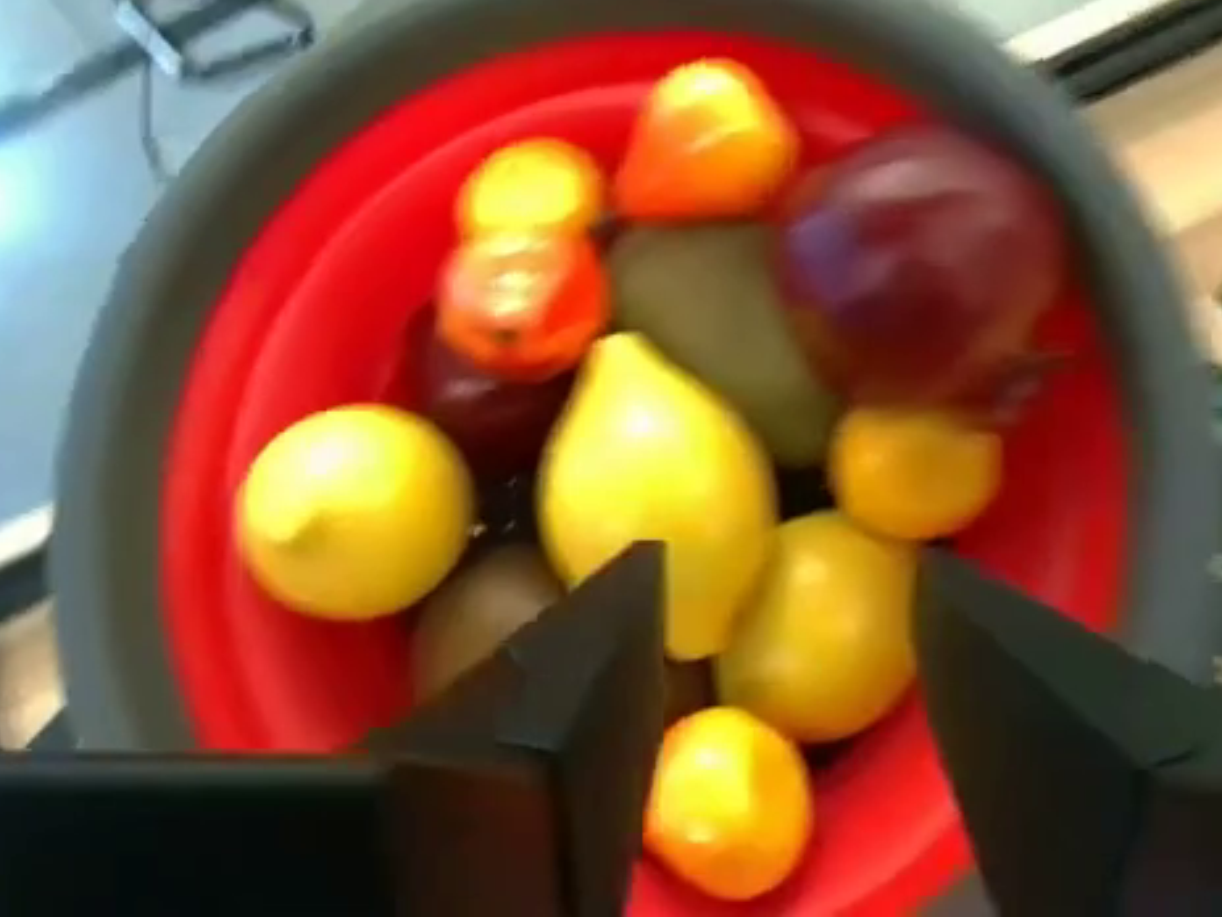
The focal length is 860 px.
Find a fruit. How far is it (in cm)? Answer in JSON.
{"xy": [649, 470], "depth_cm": 15.4}
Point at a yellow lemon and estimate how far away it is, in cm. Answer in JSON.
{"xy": [356, 507], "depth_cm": 15.7}
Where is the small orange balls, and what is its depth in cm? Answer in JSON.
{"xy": [730, 799], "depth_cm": 14.8}
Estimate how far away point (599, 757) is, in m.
0.072
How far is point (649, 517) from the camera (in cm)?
15.2
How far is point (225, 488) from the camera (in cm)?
17.6
